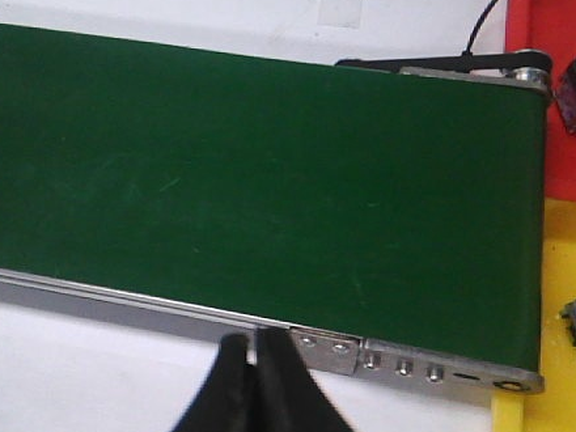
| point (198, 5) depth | 47 centimetres |
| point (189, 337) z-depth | 37 centimetres |
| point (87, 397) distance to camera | 35 centimetres |
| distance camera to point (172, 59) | 36 centimetres |
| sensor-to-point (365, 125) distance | 34 centimetres |
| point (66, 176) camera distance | 33 centimetres |
